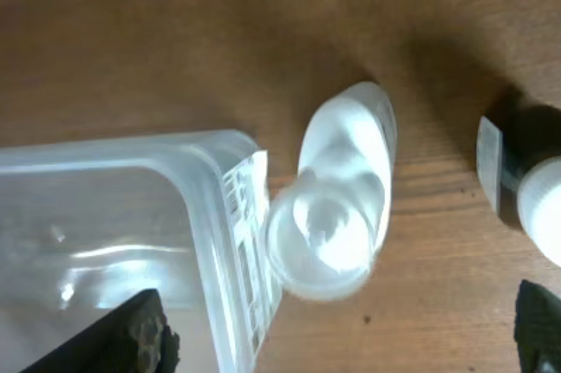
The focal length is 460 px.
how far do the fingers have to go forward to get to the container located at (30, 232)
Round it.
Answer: 18cm
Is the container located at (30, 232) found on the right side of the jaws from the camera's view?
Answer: Nope
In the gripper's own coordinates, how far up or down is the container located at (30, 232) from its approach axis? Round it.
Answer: Down: 11cm
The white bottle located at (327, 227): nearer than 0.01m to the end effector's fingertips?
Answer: Nope
